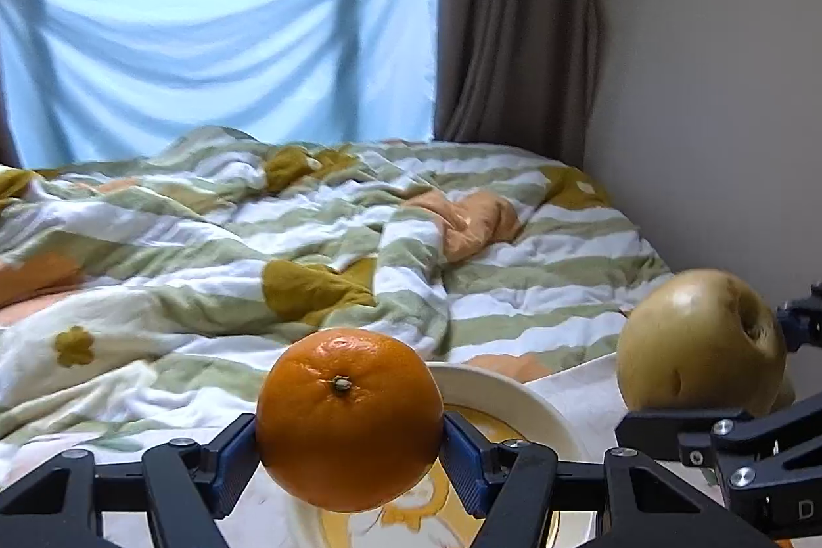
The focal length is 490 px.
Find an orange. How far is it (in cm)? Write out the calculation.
Pixel: (347, 426)
Edge pixels: (256, 419), (441, 419)
Span in pixels = 441 - 256 = 185 px
Physical span ≈ 5.0 cm
Depth = focal length * physical span / span in pixels = 490 * 5.0 / 185 = 13.2 cm
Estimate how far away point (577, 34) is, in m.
1.070
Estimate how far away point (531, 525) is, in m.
0.069
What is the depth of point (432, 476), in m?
0.312
